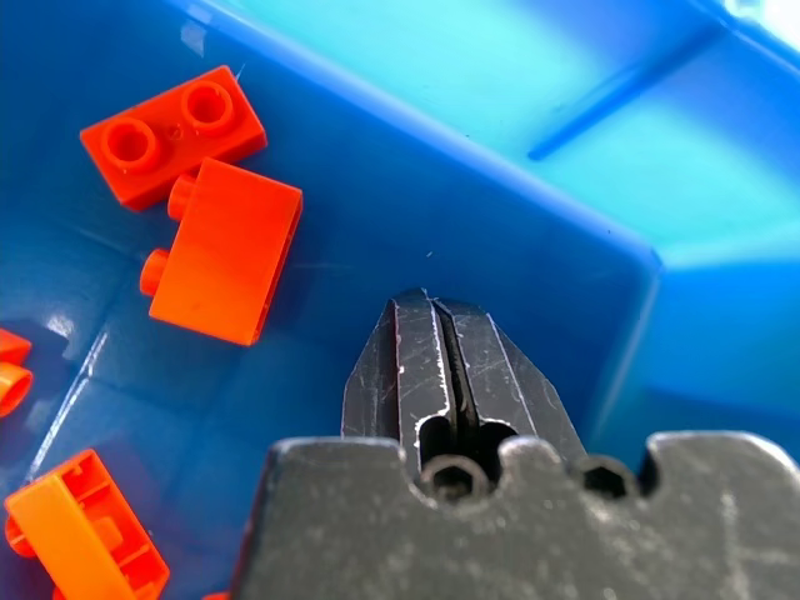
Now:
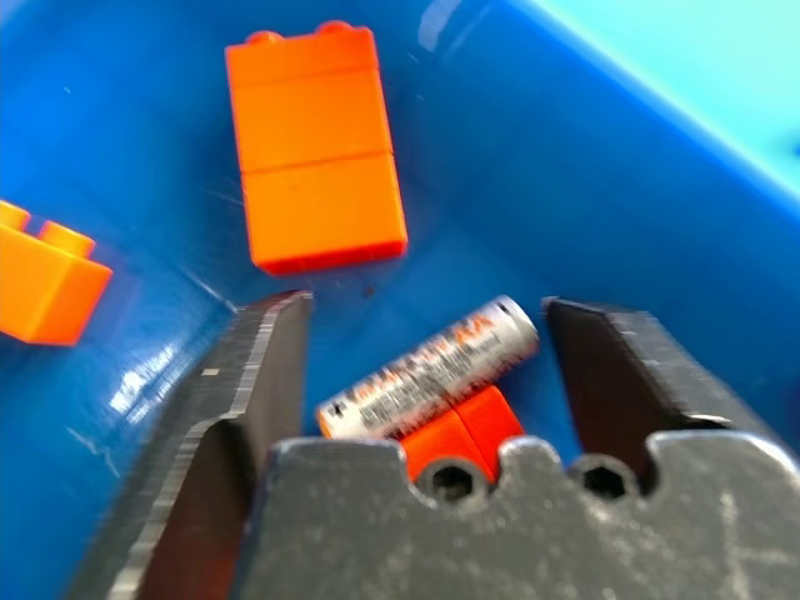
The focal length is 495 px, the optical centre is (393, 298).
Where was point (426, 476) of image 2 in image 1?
on the gripper
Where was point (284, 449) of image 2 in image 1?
on the gripper
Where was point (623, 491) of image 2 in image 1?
on the gripper
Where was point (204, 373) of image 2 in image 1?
on the gripper
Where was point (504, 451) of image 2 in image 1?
on the gripper
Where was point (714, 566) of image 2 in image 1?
on the gripper
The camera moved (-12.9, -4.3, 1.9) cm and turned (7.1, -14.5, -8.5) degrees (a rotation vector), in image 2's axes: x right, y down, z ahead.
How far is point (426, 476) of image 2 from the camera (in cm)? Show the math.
In image 1: it moves with the camera, so can't triangulate
Depth ≈ 6.1 cm
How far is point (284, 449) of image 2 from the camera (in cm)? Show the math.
In image 1: it moves with the camera, so can't triangulate
Depth ≈ 5.9 cm
